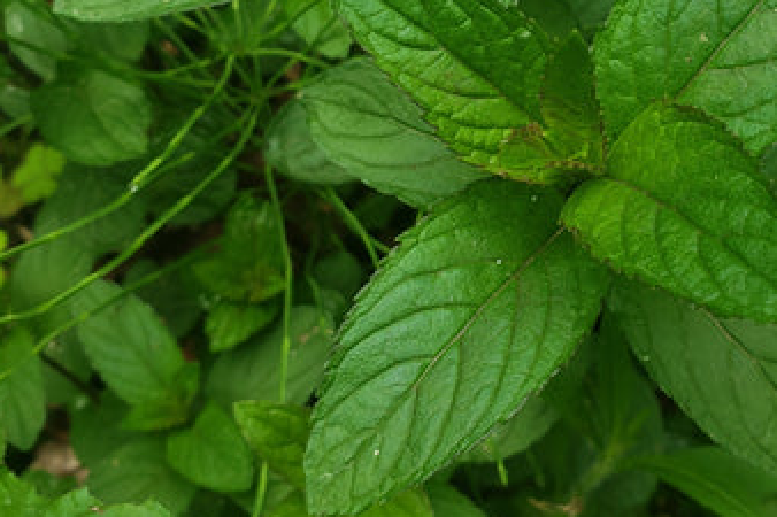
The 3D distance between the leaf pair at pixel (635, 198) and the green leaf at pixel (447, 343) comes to 3.0 cm.
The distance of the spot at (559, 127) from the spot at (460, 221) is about 1.8 cm.
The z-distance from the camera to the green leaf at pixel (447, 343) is 18.4 cm.
